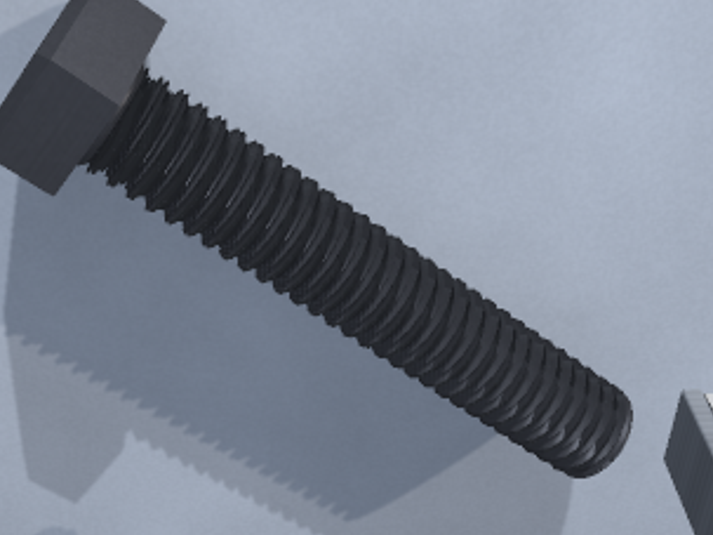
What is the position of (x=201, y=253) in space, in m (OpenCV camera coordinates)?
(-0.023, -0.002, 0.154)

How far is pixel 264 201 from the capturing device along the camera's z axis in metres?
0.130

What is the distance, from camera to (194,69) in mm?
139

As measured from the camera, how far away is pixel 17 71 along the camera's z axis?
0.138 m

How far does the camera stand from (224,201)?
0.128 m

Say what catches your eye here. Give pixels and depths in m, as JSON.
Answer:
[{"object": "bolt", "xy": [290, 232], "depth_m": 0.132}]

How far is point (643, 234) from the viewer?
0.512 feet

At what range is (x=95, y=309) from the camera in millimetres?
158

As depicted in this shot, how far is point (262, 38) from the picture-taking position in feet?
0.450

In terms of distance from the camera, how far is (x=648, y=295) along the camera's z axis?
0.162 metres

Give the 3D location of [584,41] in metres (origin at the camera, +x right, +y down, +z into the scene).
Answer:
(0.031, -0.031, 0.140)
